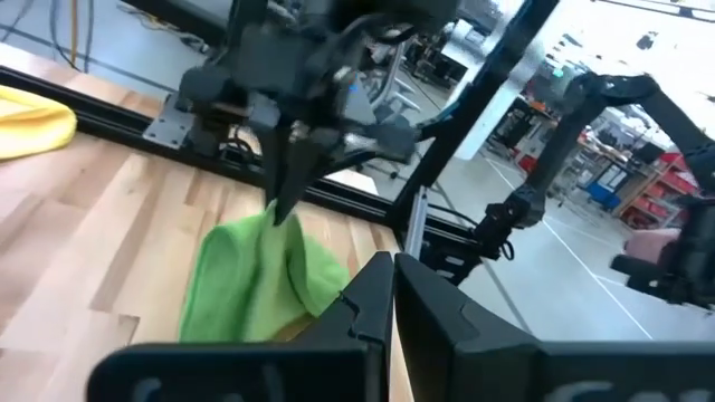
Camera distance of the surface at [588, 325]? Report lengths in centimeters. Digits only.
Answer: 262.5
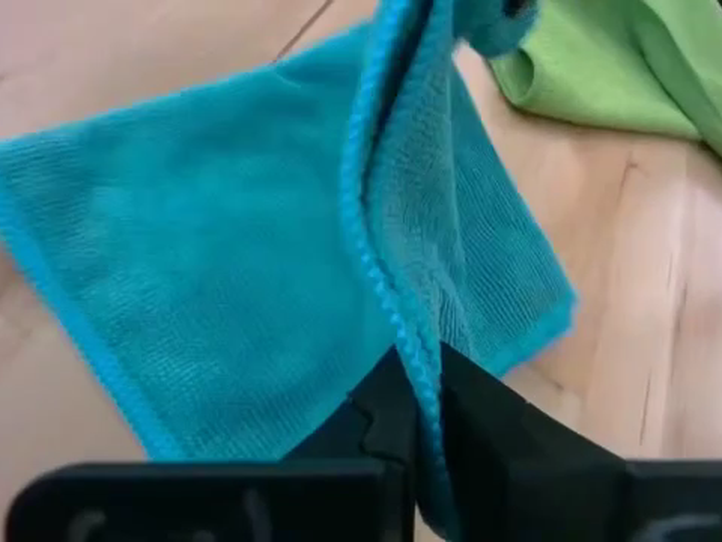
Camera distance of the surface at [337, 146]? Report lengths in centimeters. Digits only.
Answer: 17.7
